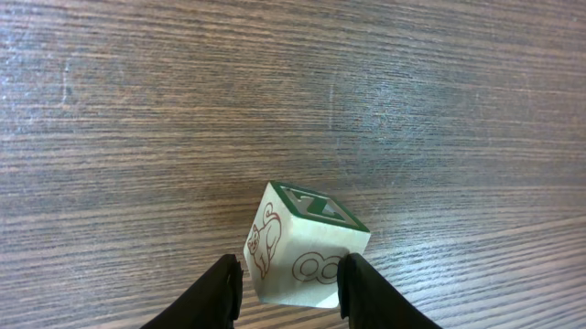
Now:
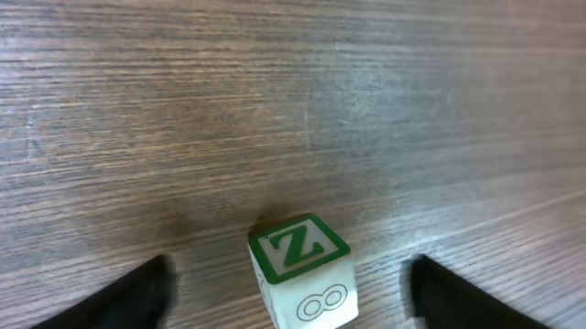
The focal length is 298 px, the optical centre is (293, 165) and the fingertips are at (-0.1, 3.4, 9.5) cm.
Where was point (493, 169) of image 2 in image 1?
[519, 176]
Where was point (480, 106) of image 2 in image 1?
[510, 107]
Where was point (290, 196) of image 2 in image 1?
[308, 176]
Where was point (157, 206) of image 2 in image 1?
[175, 169]
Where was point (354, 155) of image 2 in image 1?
[376, 142]
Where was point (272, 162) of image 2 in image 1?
[293, 138]
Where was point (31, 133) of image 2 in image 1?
[66, 80]
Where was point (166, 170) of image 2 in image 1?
[188, 133]
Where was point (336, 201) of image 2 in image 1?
[353, 187]
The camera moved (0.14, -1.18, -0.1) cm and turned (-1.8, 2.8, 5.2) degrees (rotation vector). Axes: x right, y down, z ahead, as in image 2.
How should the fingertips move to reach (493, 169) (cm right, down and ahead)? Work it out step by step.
In image 1: (519, 176)
Lens distortion: small
Without the rotation = (519, 176) rotated by (1.8, -2.8, -5.2) degrees = (497, 147)
Parallax in y = 147 - 169 = -22 px
Pixels from centre = 147 - 165 = -18 px
Depth = (focal length × move down - pixels from centre × move ahead) / parallax = (298 × (-1.18) - (-18) × (-0.1)) / (-22) = (-351.64 - 1.8) / (-22) = -353.44 / (-22) = 16.1 cm
Right of the camera ≈ 11.0 cm
Down from the camera ≈ 0.2 cm
From the fingertips = (right, down, depth) - fingertips = (11.0, 0.2, 16.1) - (-0.1, 3.4, 9.5) = (11.1, -3.2, 6.6) cm
Between the fingers? no
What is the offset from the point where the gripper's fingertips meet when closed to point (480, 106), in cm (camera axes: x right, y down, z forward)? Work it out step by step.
In image 1: (510, 107)
Lens distortion: small
Without the rotation = (510, 107) rotated by (1.8, -2.8, -5.2) degrees = (484, 81)
Parallax in y = 81 - 106 = -25 px
Pixels from centre = 81 - 165 = -84 px
Depth = (focal length × move down - pixels from centre × move ahead) / parallax = (298 × (-1.18) - (-84) × (-0.1)) / (-25) = (-351.64 - 8.4) / (-25) = -360.04 / (-25) = 14.4 cm
Right of the camera = (x - centre x) × depth / focal length = (480 - 293) × 14.4 / 298 = 9.0 cm
Down from the camera = (y - centre y) × depth / focal length = (106 - 165) × 14.4 / 298 = -2.9 cm
From the fingertips = (right, down, depth) - fingertips = (9.0, -2.9, 14.4) - (-0.1, 3.4, 9.5) = (9.1, -6.3, 4.9) cm
Between the fingers? no
